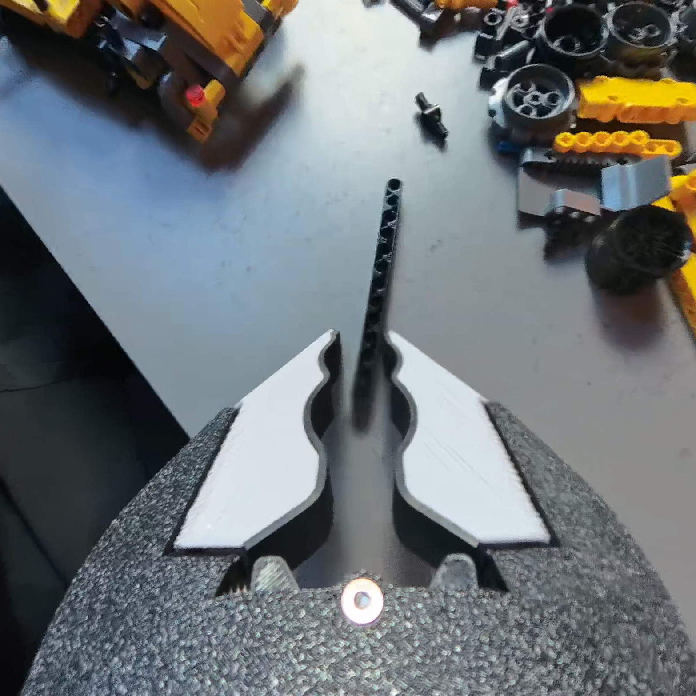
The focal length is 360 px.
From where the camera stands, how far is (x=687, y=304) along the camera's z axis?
0.147 metres

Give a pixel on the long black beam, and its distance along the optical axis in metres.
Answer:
(382, 268), 0.160 metres

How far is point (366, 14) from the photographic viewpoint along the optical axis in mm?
204

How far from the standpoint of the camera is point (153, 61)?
16.8cm

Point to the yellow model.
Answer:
(147, 14)

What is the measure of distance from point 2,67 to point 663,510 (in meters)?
0.374

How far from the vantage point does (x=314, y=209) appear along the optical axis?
175 millimetres

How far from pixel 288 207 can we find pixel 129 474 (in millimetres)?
199

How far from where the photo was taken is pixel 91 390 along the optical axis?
0.277 m

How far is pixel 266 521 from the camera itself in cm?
6.5

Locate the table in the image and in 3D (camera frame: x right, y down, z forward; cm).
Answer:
[216, 245], at (-6.0, -4.6, 17.2)

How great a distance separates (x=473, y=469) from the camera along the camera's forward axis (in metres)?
0.074

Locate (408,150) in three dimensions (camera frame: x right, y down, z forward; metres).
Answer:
(0.030, -0.095, 0.180)

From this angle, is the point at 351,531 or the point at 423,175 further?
the point at 423,175

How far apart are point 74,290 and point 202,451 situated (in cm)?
30.8

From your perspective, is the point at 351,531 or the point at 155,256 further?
the point at 155,256

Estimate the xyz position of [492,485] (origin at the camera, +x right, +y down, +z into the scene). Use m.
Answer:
(0.030, 0.029, 0.071)

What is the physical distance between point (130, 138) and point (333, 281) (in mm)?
127

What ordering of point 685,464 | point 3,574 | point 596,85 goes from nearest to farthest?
1. point 685,464
2. point 596,85
3. point 3,574

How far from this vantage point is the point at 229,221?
0.576 feet
